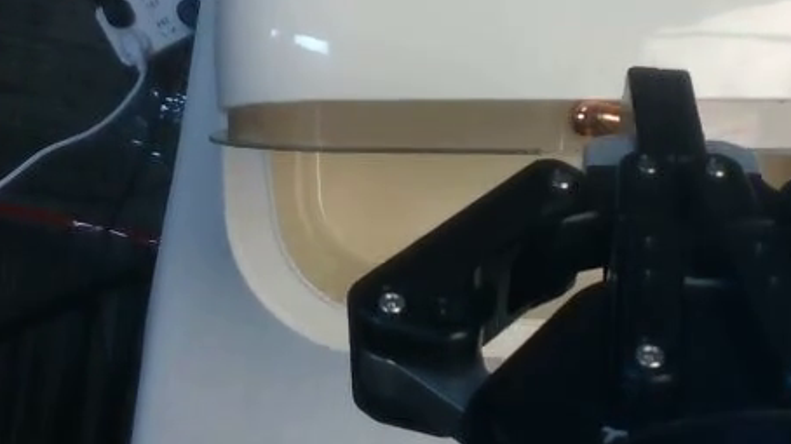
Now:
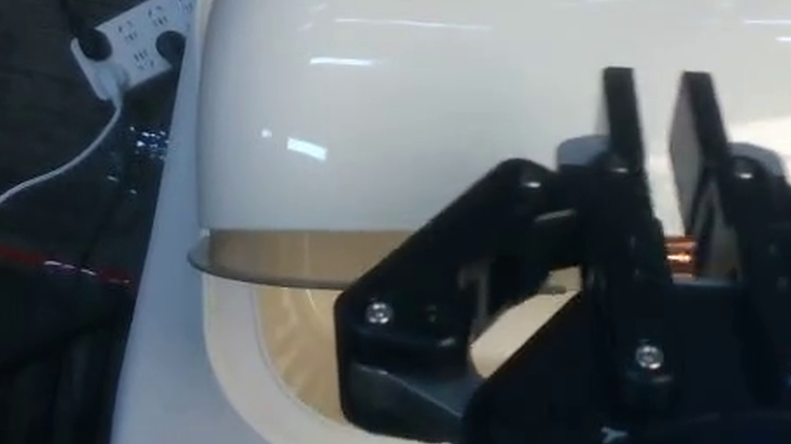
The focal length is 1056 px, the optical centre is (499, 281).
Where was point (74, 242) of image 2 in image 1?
[102, 205]
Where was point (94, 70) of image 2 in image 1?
[119, 37]
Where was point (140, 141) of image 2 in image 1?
[163, 106]
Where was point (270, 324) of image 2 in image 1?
[286, 222]
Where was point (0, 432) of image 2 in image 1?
[36, 386]
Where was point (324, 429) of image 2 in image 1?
[336, 313]
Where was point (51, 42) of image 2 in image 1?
[76, 11]
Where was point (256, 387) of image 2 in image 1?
[274, 275]
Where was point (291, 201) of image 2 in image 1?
[299, 76]
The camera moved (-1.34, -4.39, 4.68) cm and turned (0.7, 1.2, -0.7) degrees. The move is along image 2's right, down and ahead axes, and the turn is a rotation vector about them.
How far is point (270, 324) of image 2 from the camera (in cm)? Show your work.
Same point in image 1: (286, 222)
Lens distortion: small
Without the rotation = (286, 222) rotated by (-0.7, -1.2, 0.7) degrees = (264, 232)
Parallax in y = 232 - 324 = -92 px
Pixels from centre = 232 - 281 = -49 px
Depth = (focal length × move down - pixels from centre × move ahead) / parallax = (1056 × (-4.39) - (-49) × 4.68) / (-92) = (-4635.84 - (-229.32)) / (-92) = -4406.52 / (-92) = 47.9 cm
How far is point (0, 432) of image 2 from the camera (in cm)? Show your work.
Same point in image 1: (36, 386)
Lens distortion: small
Without the rotation = (36, 386) rotated by (-0.7, -1.2, 0.7) degrees = (7, 394)
Parallax in y = 394 - 432 = -38 px
Pixels from centre = 394 - 281 = 113 px
Depth = (focal length × move down - pixels from centre × move ahead) / parallax = (1056 × (-4.39) - 113 × 4.68) / (-38) = (-4635.84 - 528.84) / (-38) = -5164.68 / (-38) = 135.9 cm
